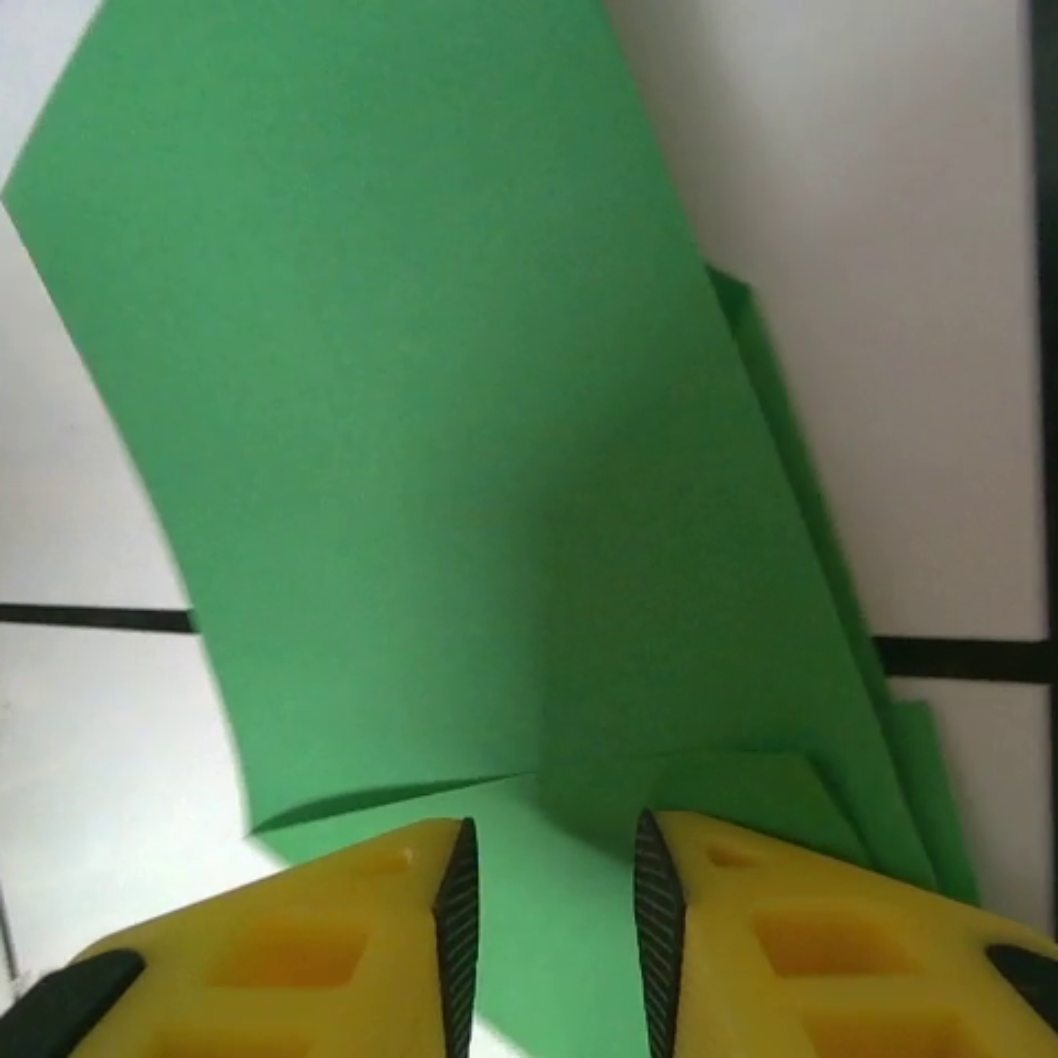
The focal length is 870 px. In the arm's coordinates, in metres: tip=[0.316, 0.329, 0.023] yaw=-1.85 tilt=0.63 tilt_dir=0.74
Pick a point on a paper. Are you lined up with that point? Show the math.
Paper: at (430, 441)
Where the gripper would land if lowered vertically: (589, 833)
Gap right in the picture ~ -0.018 m
Gap up in the picture ~ 0.045 m
Picture right, in the arm's axes = (cos(yaw), sin(yaw)) = (cos(-1.85), sin(-1.85)) = (-0.276, -0.961)
Picture up, in the arm's axes = (-sin(yaw), cos(yaw)) = (0.961, -0.276)
Move = gap right * picture right + gap up * picture up = -0.018 * (-0.276, -0.961) + 0.045 * (0.961, -0.276) = (0.048, 0.005) m
Target = tip + move = (0.316, 0.329) + (0.048, 0.005) = (0.364, 0.334) m
Length of the move = sqrt(0.048**2 + 0.005**2) = 0.048 m
Lined up (within 0.02 m)? 0.048 >= 0.02, so no
